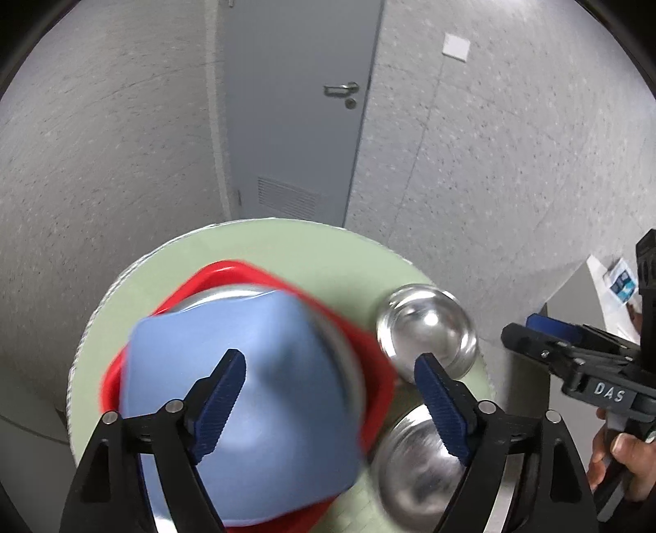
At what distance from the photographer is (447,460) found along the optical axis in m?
0.240

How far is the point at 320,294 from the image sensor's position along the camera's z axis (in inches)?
16.13

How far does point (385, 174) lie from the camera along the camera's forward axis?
1.009 m

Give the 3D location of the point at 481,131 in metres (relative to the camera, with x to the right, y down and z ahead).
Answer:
(0.549, -0.507, 0.658)

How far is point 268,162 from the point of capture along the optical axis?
1298 millimetres

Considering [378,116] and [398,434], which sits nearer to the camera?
[398,434]

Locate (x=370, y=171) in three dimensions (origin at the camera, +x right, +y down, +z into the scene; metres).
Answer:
(0.201, -0.461, 1.043)

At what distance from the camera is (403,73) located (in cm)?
66.4

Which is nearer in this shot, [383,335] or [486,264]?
[383,335]

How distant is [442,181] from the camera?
34.71 inches

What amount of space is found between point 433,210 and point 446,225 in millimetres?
86

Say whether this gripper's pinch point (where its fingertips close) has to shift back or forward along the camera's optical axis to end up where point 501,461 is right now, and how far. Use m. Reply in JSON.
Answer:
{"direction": "back", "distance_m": 0.088}

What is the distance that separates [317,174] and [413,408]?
3.776ft

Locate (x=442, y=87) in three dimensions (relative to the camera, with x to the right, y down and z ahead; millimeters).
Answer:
(407, -654, 627)

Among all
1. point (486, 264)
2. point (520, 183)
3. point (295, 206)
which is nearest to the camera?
point (520, 183)

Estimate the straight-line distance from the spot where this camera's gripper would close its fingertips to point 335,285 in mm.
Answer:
293

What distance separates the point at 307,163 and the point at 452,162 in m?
0.702

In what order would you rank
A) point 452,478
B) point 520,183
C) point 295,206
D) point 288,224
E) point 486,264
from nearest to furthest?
point 452,478, point 288,224, point 520,183, point 486,264, point 295,206

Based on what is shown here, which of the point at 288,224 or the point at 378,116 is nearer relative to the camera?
the point at 288,224

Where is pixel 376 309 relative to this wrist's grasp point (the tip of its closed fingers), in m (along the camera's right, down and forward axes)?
(0.083, 0.017, 0.270)

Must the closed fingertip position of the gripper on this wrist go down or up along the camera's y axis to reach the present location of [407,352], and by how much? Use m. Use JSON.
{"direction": "down", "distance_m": 0.078}

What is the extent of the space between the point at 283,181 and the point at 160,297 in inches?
45.01

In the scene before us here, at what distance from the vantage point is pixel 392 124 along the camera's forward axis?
0.836 m

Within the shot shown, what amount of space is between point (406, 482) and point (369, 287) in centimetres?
31.6

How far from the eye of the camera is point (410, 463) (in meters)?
0.249

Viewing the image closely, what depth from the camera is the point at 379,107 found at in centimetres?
81.2

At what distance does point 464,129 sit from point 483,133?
0.234ft
